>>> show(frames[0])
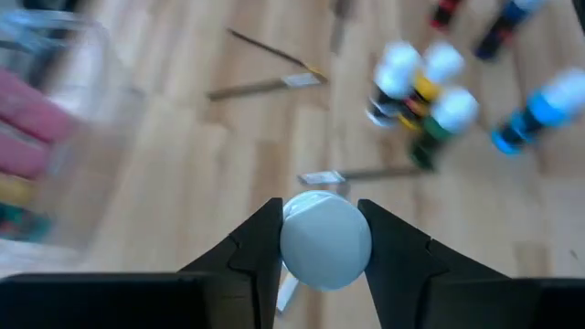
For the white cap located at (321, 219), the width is 2.7 cm.
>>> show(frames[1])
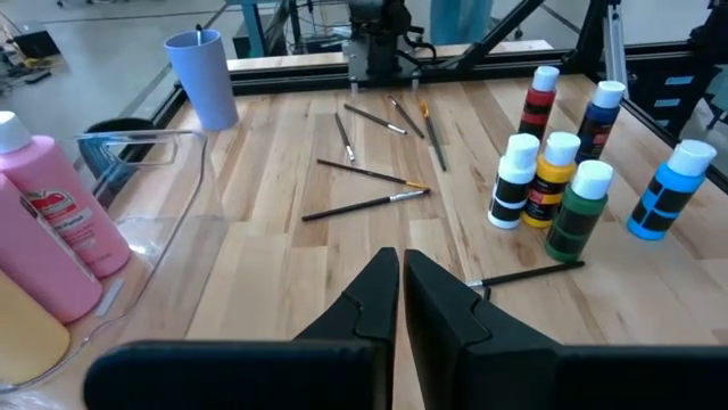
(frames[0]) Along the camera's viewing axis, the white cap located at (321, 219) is 8.6 cm out.
